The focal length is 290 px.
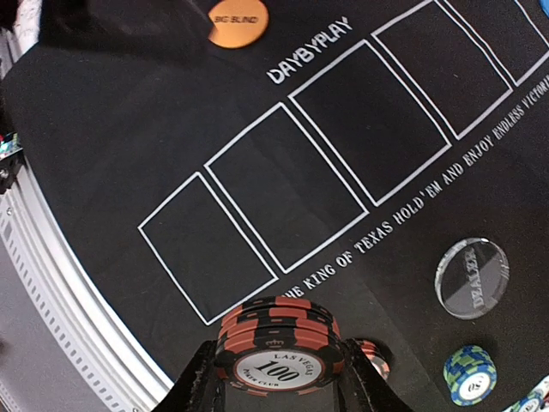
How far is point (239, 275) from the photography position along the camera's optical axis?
20.6cm

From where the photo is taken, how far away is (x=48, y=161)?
0.770 feet

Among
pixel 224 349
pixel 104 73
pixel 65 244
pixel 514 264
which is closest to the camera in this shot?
pixel 224 349

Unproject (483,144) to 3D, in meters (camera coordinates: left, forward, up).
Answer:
(-0.147, 0.169, 0.042)

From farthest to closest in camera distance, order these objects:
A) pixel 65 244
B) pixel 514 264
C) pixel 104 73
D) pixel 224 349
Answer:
pixel 65 244 > pixel 104 73 > pixel 514 264 > pixel 224 349

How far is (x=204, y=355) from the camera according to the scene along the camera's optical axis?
80mm

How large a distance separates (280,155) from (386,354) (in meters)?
0.167

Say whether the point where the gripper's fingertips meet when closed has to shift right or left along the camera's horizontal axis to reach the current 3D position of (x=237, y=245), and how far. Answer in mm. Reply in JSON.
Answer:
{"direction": "left", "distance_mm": 29}

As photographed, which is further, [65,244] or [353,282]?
[65,244]

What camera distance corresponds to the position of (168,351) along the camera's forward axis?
0.732 ft

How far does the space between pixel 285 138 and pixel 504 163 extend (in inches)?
6.44

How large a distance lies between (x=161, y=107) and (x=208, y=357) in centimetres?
19.0

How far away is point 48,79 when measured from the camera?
9.07 inches

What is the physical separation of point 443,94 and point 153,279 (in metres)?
0.262

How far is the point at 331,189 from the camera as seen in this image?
19.1 centimetres

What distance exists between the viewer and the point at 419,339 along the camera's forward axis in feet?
0.610

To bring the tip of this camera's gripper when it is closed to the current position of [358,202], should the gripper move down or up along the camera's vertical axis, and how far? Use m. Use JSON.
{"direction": "up", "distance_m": 0.053}

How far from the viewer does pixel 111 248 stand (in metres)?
0.225

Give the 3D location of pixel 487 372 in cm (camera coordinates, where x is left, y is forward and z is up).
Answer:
(-15.8, 15.3, -12.5)

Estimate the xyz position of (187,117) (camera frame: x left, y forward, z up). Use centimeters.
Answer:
(6.6, 20.5, 6.5)

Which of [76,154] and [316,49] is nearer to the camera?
[316,49]

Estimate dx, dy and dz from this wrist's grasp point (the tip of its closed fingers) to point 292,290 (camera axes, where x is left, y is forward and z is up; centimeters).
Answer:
(-1.1, 10.7, -0.8)

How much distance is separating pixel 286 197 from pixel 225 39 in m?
0.129

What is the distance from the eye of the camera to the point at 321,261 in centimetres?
19.5

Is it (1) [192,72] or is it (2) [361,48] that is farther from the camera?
(1) [192,72]

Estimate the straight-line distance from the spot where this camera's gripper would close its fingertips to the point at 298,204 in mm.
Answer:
115
